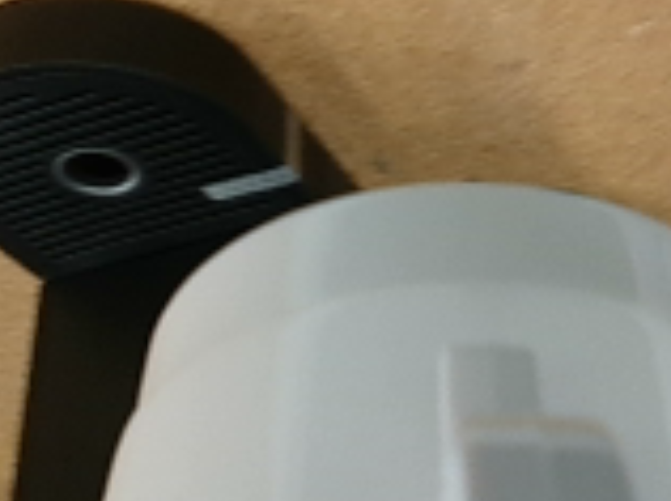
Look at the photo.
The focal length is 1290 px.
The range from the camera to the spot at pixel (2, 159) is 0.436 m.
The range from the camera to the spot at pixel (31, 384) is 0.474 m.
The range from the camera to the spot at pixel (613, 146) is 0.478 m.
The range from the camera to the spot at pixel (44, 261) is 0.489 m.
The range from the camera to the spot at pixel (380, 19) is 0.418 m.
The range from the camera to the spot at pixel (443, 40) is 0.427 m.
